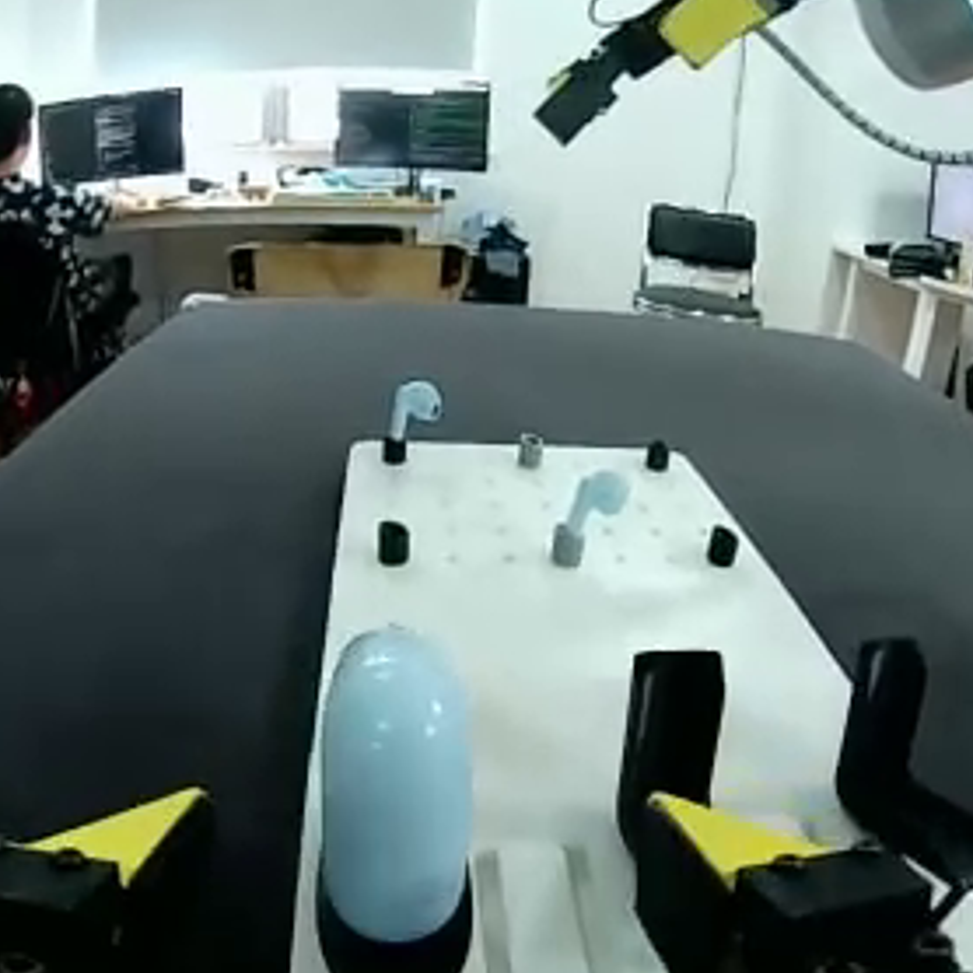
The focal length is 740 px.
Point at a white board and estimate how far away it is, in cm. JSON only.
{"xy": [540, 638], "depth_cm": 21.6}
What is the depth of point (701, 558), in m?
0.260
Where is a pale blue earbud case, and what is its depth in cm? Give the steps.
Pixel: (400, 778)
Edge pixels: (323, 785), (470, 785)
Size in the image = 470 - 323 = 147 px
Real size: about 2.2 cm
Distance from the camera = focal length * real size / size in the image = 740 * 2.2 / 147 = 11.1 cm
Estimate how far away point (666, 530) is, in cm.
27.7
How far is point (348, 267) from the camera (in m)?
1.357
